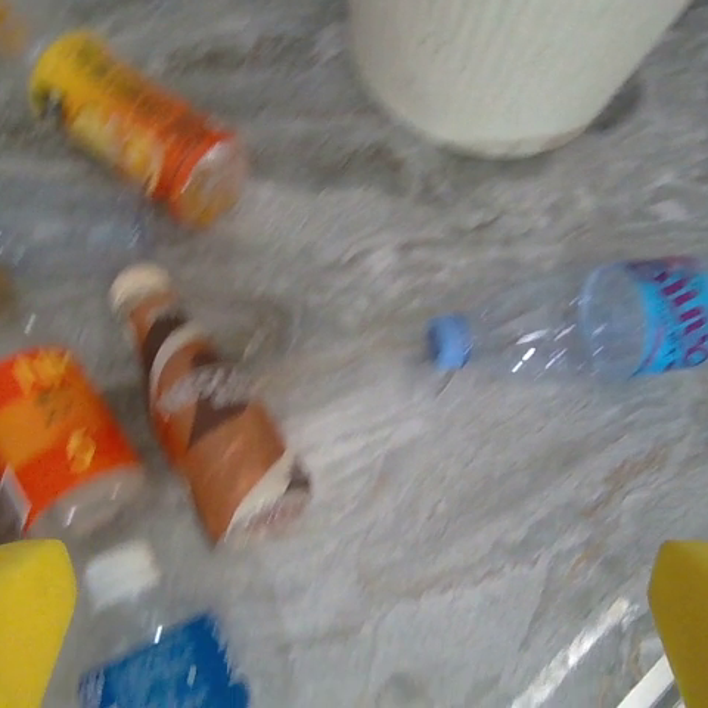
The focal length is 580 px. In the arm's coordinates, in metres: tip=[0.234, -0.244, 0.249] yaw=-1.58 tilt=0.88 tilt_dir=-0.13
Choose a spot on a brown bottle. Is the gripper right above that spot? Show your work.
Brown bottle: at (213, 428)
Going straight down, the gripper lands at: (298, 603)
Error right in the image: about -0.046 m
Error up in the image: about 0.074 m
Image right, in the arm's axes = (cos(yaw), sin(yaw)) = (cos(-1.58), sin(-1.58)) = (-0.009, -1.000)
Image up, in the arm's axes = (-sin(yaw), cos(yaw)) = (1.000, -0.009)
Move = error right * image right + error up * image up = -0.046 * (-0.009, -1.000) + 0.074 * (1.000, -0.009) = (0.074, 0.045) m
New position = tip + move = (0.234, -0.244) + (0.074, 0.045) = (0.308, -0.199) m
Distance to move = sqrt(0.074^2 + 0.045^2) = 0.087 m
Lined up (within 0.02 m)? 0.087 >= 0.02, so no
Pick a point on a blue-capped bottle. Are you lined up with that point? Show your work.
Blue-capped bottle: at (611, 322)
Going straight down, the gripper lands at: (298, 603)
Error right in the image: about 0.173 m
Error up in the image: about 0.150 m
Image right, in the arm's axes = (cos(yaw), sin(yaw)) = (cos(-1.58), sin(-1.58)) = (-0.009, -1.000)
Image up, in the arm's axes = (-sin(yaw), cos(yaw)) = (1.000, -0.009)
Move = error right * image right + error up * image up = 0.173 * (-0.009, -1.000) + 0.150 * (1.000, -0.009) = (0.148, -0.174) m
New position = tip + move = (0.234, -0.244) + (0.148, -0.174) = (0.382, -0.418) m
Distance to move = sqrt(0.148^2 + (-0.174)^2) = 0.228 m
Lined up (within 0.02 m)? 0.228 >= 0.02, so no
